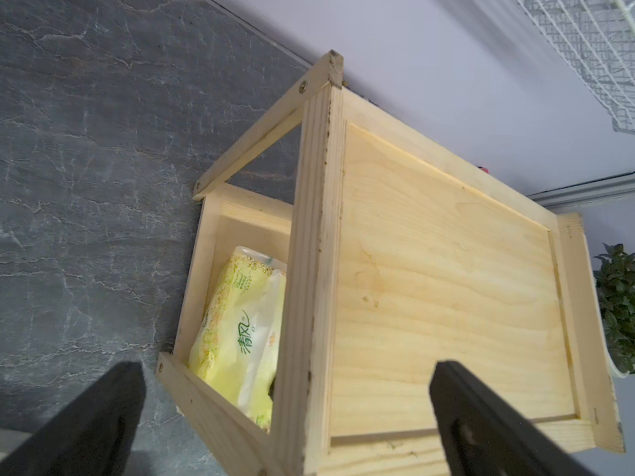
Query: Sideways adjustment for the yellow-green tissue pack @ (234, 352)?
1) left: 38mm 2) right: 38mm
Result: 1
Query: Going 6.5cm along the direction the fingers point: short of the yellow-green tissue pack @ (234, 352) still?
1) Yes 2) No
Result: 1
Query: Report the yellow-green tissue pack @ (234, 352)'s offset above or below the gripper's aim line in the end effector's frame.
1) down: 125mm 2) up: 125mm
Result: 1
